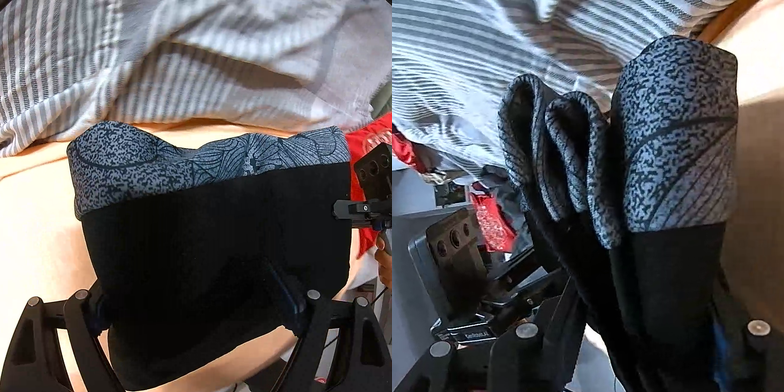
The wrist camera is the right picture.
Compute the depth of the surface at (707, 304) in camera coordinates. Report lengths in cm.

7.9cm

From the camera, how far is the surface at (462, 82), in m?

0.387m

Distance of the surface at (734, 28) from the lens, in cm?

18.2cm

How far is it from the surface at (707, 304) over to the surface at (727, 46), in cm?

20.4cm

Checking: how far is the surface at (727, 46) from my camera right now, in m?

0.195m

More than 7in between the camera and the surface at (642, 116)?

No

